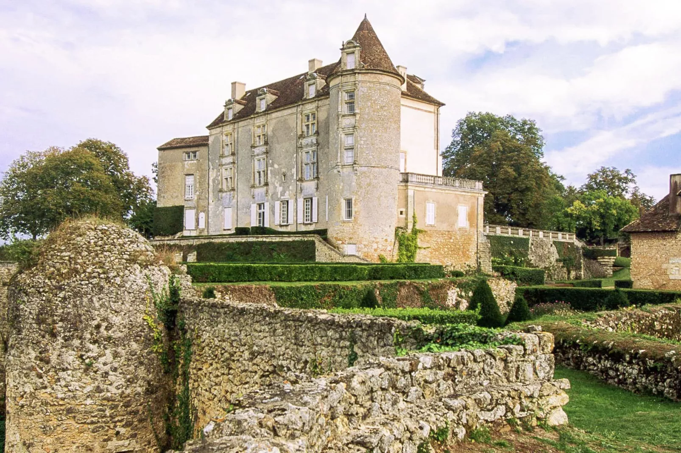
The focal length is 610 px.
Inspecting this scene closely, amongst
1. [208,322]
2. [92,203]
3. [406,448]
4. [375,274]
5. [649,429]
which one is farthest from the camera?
[92,203]

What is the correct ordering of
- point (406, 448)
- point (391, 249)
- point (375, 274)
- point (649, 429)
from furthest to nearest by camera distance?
point (391, 249) > point (375, 274) > point (649, 429) > point (406, 448)

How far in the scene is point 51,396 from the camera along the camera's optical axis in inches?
463

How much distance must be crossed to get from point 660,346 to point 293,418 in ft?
34.8

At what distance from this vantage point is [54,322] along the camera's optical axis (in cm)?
1180

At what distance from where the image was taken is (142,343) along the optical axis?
40.9 ft

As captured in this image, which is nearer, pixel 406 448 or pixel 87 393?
pixel 406 448

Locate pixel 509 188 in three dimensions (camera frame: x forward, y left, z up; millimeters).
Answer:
(57531, -15987, 3640)

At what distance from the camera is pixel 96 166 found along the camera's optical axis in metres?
52.5

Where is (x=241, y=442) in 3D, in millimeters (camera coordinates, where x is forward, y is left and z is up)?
(4180, 679, -1492)

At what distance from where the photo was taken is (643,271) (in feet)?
112

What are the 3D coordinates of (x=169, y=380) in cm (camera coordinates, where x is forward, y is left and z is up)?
(1284, 362, -327)

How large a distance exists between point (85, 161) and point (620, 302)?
43.4 meters

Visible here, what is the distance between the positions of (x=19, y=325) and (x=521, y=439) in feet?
32.1

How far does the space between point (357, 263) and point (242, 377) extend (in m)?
20.2

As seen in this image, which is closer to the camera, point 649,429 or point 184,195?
point 649,429

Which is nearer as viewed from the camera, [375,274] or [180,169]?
[375,274]

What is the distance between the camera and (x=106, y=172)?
5684cm

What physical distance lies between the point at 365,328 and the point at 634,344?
24.0 ft

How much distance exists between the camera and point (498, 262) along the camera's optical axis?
155 feet

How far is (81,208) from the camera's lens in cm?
4997

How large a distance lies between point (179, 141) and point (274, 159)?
13.3 meters

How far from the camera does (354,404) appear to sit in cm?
531
